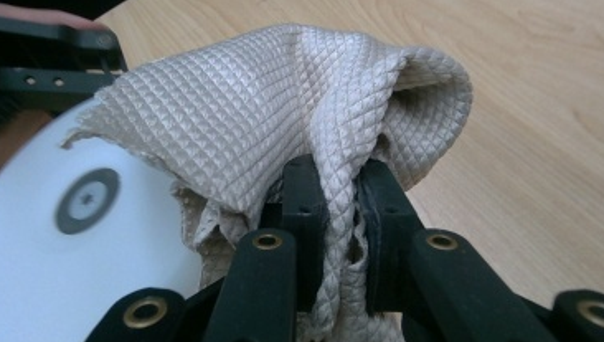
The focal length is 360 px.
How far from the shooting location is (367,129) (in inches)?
3.51

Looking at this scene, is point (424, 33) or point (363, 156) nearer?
point (363, 156)

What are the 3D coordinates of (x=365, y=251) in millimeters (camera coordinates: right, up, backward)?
(15, -19, -83)

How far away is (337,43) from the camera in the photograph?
9.7cm

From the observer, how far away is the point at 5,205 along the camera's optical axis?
0.094m

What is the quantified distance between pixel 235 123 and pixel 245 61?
1.7 cm

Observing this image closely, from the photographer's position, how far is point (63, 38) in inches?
5.65

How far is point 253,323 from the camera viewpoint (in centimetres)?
5.2

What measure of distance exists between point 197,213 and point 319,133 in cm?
3.7

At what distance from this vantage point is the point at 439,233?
74 mm

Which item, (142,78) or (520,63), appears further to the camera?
(520,63)

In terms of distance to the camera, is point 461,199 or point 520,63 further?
point 520,63

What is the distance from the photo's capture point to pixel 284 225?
7.6 cm

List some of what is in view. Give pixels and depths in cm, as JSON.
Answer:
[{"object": "beige quilted cloth", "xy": [299, 104], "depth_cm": 9.7}]

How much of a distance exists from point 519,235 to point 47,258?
0.184m

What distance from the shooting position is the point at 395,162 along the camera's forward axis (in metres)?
0.111

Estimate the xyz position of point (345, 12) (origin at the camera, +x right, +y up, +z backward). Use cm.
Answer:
(3.6, 13.1, -29.1)
